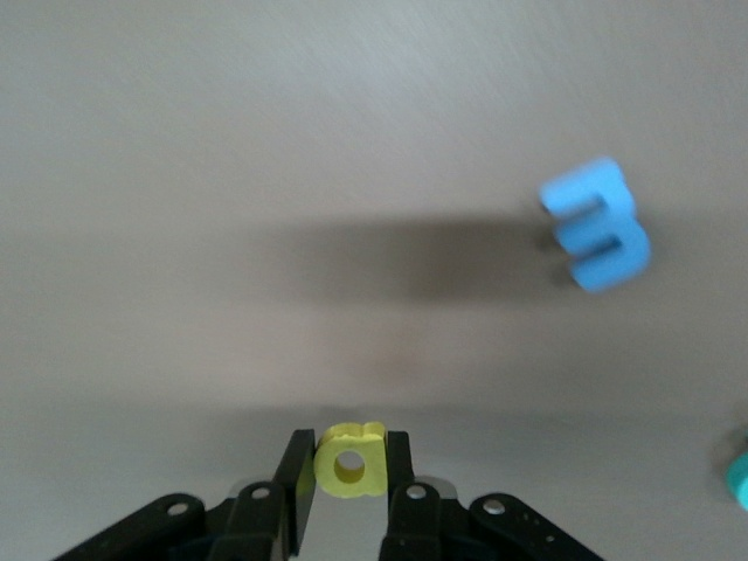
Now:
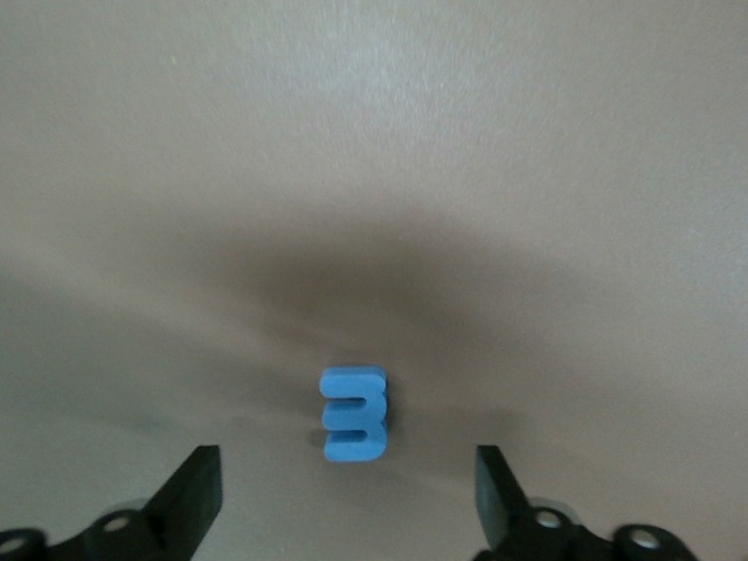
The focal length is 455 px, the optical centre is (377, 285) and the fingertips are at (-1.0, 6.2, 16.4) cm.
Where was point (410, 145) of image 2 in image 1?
out of view
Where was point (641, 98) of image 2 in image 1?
out of view
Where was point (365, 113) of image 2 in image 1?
out of view
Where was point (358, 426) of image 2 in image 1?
[608, 235]
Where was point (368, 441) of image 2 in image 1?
[627, 249]
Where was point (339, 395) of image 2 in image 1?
[570, 207]
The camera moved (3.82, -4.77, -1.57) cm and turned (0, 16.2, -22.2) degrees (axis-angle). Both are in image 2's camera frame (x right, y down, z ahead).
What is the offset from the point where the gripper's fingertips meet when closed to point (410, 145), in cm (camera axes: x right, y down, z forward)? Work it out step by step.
Match in image 1: out of view, so can't triangulate
Estimated depth: about 14.9 cm
Right of the camera = (x - centre x) * depth / focal length = (410 - 377) * 14.9 / 455 = 1.1 cm
Down from the camera = (y - centre y) * depth / focal length = (145 - 285) * 14.9 / 455 = -4.6 cm
Offset = (right, down, depth) - fingertips = (1.1, -4.6, 14.9) - (-1.0, 6.2, 16.4) = (2.1, -10.8, -1.5) cm
Would closing now pinch that exact spot? no
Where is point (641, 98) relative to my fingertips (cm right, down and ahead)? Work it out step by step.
Match in image 1: out of view, so can't triangulate
Estimated depth: about 14.6 cm
Right of the camera: about 8.6 cm
Down from the camera: about -6.1 cm
Offset = (right, down, depth) - fingertips = (8.6, -6.1, 14.6) - (-1.0, 6.2, 16.4) = (9.6, -12.3, -1.8) cm
Would closing now pinch that exact spot? no
